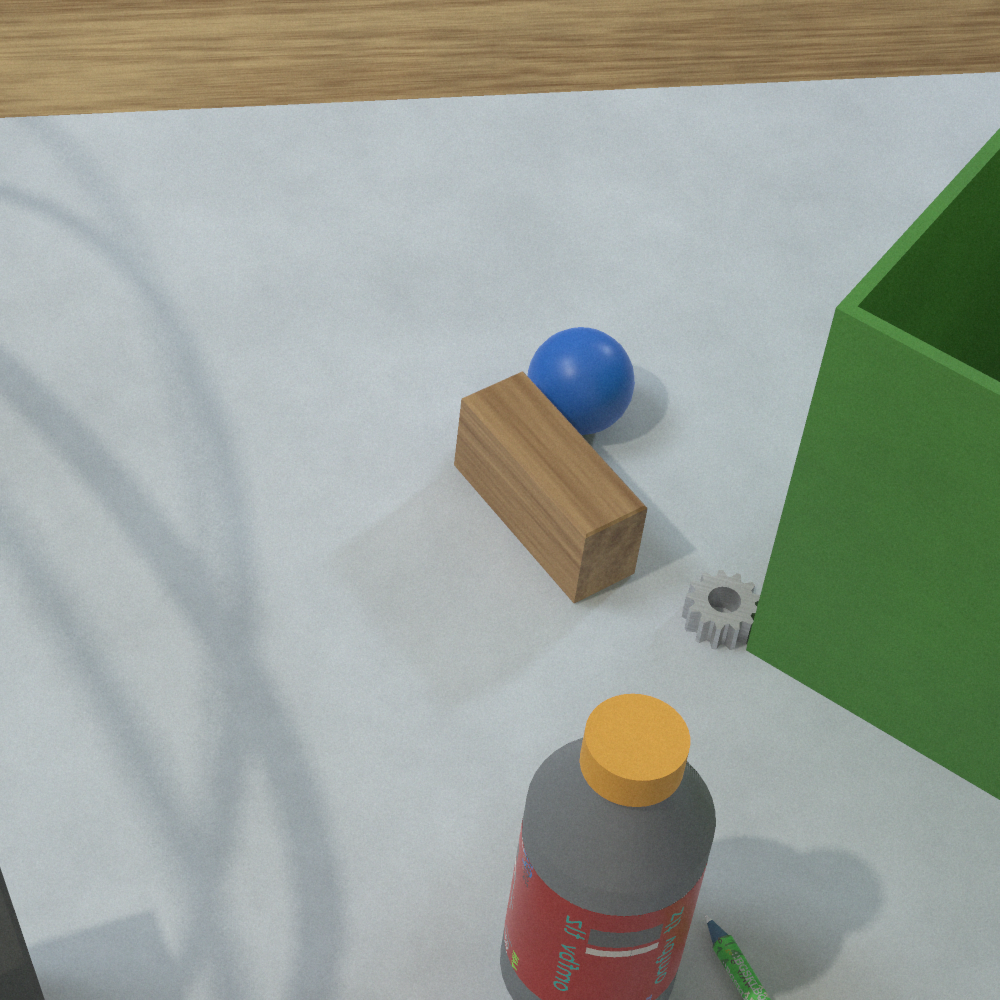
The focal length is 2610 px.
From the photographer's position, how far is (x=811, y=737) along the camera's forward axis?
89.4 cm

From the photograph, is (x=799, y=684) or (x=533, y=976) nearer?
(x=533, y=976)

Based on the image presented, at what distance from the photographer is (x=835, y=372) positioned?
2.642 ft

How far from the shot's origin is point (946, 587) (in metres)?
0.835

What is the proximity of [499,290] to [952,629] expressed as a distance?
0.856 ft

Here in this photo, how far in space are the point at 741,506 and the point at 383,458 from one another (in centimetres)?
13.3

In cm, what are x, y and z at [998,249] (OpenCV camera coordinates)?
(17.5, -8.8, 91.6)

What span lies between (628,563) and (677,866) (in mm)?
195

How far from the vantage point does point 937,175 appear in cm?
109.0

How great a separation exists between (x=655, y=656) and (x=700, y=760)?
45mm

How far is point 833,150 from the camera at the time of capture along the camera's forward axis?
109.4 centimetres

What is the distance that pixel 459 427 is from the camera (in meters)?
0.943

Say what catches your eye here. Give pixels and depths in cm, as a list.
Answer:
- block (549, 486): 90.7 cm
- gear (715, 620): 90.9 cm

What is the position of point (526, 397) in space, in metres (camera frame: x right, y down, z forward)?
(0.009, -0.037, 0.934)

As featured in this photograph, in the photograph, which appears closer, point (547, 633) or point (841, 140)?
point (547, 633)

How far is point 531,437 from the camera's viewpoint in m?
0.922

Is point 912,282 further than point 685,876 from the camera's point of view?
Yes

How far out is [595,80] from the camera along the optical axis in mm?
2087
